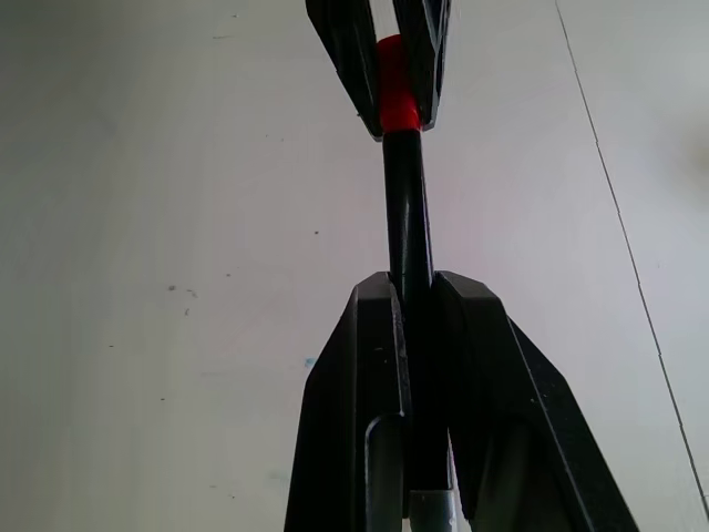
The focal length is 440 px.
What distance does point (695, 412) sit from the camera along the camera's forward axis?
0.22 metres

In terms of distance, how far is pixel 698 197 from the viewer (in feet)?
0.96

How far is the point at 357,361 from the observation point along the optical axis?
2.54 inches

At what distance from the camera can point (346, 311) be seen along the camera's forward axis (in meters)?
0.08

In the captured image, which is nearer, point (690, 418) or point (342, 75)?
point (342, 75)

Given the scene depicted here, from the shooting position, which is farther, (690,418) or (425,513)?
(690,418)

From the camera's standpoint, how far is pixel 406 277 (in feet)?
0.31

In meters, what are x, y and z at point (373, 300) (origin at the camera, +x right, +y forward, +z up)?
(0.005, 0.081, -0.006)

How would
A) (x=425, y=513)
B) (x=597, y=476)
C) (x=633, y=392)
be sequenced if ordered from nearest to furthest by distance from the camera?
(x=597, y=476) < (x=425, y=513) < (x=633, y=392)

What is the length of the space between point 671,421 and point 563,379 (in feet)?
0.68

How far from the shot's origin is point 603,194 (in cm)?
27.3

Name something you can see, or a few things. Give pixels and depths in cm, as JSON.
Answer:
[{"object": "thin black marker", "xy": [408, 212], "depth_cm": 10.1}, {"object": "cap", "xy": [393, 94], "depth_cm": 10.5}]

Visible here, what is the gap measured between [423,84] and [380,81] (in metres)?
0.01

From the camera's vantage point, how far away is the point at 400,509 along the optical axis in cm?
6.4

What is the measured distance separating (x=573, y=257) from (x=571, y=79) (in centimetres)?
16.1

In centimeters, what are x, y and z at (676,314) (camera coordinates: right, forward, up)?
(18.6, 24.5, -2.7)

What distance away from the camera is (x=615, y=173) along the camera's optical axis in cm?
28.4

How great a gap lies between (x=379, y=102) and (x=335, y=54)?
0.052 feet
